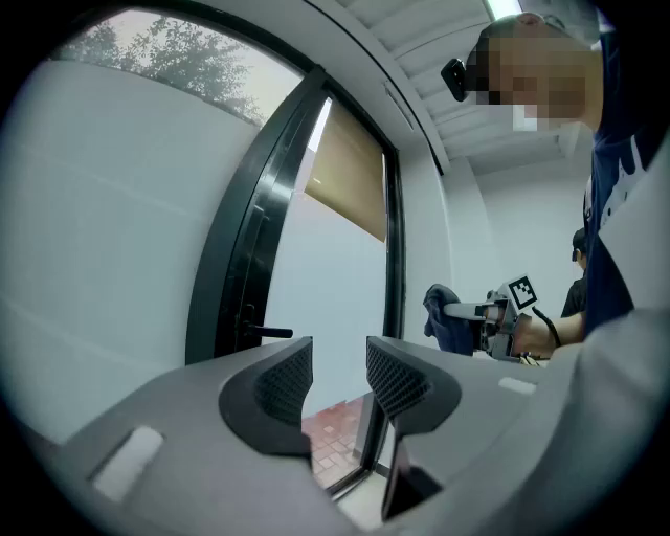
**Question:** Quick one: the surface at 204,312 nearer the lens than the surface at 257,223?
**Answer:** Yes

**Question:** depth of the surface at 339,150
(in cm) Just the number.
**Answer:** 70.1

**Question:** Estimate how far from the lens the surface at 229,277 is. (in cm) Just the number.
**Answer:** 31.4

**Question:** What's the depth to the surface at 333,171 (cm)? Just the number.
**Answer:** 65.5

